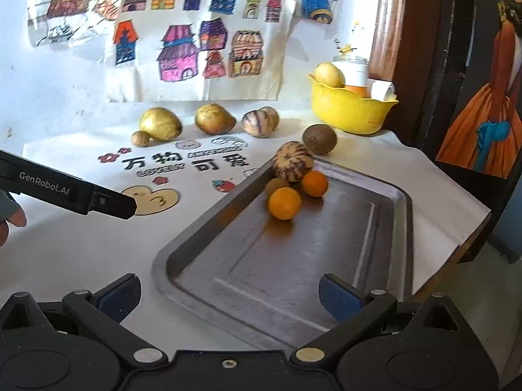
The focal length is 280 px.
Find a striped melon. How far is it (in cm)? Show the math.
Pixel: (293, 161)
Edges: (276, 176), (306, 148)
Size in pixels = sqrt((306 - 276)^2 + (176 - 148)^2) = 41 px
True size: about 5.1 cm
Distance = focal length * true size / size in pixels = 280 * 5.1 / 41 = 34.8 cm
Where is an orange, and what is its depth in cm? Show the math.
Pixel: (285, 202)
Edges: (272, 215), (296, 191)
Size in pixels = sqrt((296 - 272)^2 + (215 - 191)^2) = 34 px
True size: about 3.4 cm
Distance = focal length * true size / size in pixels = 280 * 3.4 / 34 = 28.0 cm
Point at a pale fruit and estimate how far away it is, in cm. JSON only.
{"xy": [328, 74], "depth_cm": 45.8}
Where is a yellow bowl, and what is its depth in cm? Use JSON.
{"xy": [340, 107], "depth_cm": 48.3}
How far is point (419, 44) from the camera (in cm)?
48.7
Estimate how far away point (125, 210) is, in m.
0.193
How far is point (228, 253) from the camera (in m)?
0.244
